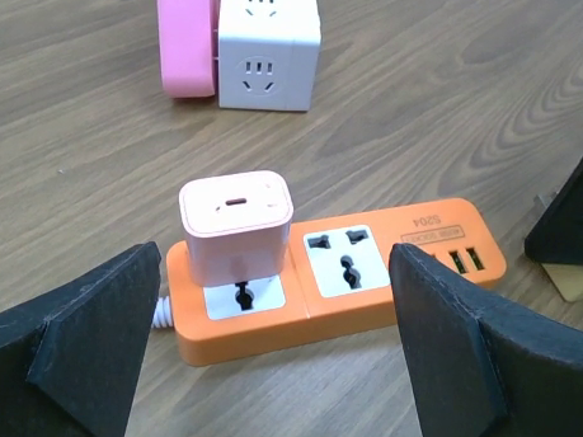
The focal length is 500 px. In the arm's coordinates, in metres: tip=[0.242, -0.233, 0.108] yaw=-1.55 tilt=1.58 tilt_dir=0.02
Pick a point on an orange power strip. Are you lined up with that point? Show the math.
Orange power strip: at (300, 306)
Where the gripper would land if lowered vertically: (261, 372)
Gap right in the image ≈ 0.014 m
Gap up in the image ≈ 0.019 m
Image right, in the arm's axes = (cos(yaw), sin(yaw)) = (cos(-1.55), sin(-1.55)) = (0.021, -1.000)
Image up, in the arm's axes = (-sin(yaw), cos(yaw)) = (1.000, 0.021)
Move = gap right × image right + gap up × image up = 0.014 × (0.021, -1.000) + 0.019 × (1.000, 0.021) = (0.019, -0.014) m
Target = tip + move = (0.242, -0.233) + (0.019, -0.014) = (0.261, -0.247) m
Length of the move = √(0.019² + (-0.014)²) = 0.024 m
Lined up (within 0.02 m)? 0.024 ≥ 0.02, so no
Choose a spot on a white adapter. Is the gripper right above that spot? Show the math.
White adapter: at (269, 32)
Where the gripper would land if lowered vertically: (261, 372)
Gap right in the image ≈ -0.004 m
Gap up in the image ≈ 0.170 m
Image right, in the arm's axes = (cos(yaw), sin(yaw)) = (cos(-1.55), sin(-1.55)) = (0.021, -1.000)
Image up, in the arm's axes = (-sin(yaw), cos(yaw)) = (1.000, 0.021)
Move = gap right × image right + gap up × image up = -0.004 × (0.021, -1.000) + 0.170 × (1.000, 0.021) = (0.170, 0.008) m
Target = tip + move = (0.242, -0.233) + (0.170, 0.008) = (0.412, -0.225) m
Length of the move = √(0.170² + 0.008²) = 0.170 m
Lined up (within 0.02 m)? 0.170 ≥ 0.02, so no
